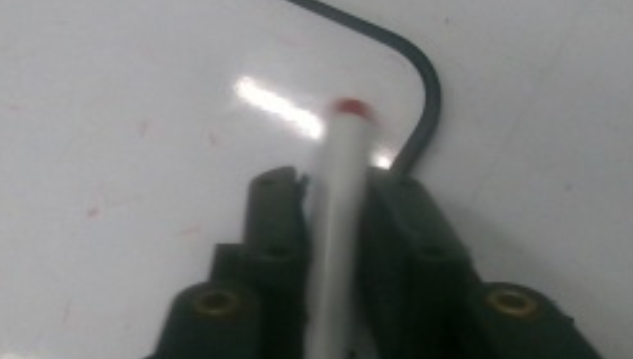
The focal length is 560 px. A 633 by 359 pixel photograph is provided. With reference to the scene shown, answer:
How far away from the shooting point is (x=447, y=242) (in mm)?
78

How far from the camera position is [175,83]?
0.136m

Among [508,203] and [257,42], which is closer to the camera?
[508,203]

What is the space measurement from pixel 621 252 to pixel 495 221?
2.3 centimetres

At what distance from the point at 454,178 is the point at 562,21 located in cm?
4.6

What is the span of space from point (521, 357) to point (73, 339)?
0.091 meters

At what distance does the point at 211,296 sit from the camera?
0.231 ft

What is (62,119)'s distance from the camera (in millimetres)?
136

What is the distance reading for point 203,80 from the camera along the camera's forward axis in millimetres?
135

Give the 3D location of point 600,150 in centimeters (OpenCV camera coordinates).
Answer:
(5.9, -0.6, 11.8)

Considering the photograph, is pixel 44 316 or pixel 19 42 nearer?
pixel 44 316

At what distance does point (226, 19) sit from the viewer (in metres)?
0.141

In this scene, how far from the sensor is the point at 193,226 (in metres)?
0.119

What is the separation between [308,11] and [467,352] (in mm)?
96

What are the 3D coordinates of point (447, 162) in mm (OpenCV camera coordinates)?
(28, -3, 122)

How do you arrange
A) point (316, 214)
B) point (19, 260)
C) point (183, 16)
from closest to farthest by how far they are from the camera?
1. point (316, 214)
2. point (19, 260)
3. point (183, 16)

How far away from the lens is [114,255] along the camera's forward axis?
11.9cm

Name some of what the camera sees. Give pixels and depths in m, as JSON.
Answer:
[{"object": "white marker", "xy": [337, 229], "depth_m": 0.098}]
